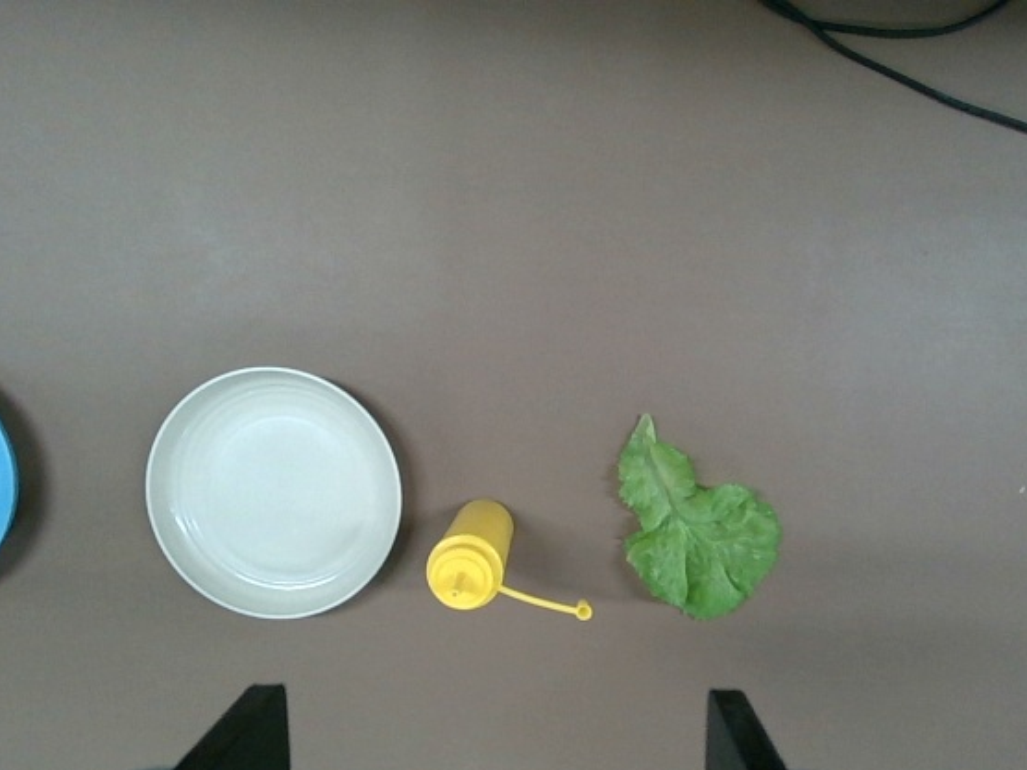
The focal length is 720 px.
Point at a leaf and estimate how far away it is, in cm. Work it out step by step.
Location: (700, 527)
Edge pixels: (617, 480), (758, 584)
Span in the image = √((758 - 617)² + (584 - 480)²) = 175 px
Real span ≈ 14.1 cm
Distance from the camera = focal length × real span / span in the image = 720 × 14.1 / 175 = 58.0 cm
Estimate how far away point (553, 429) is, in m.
0.574
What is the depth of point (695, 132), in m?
0.546
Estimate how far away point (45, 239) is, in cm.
55.4
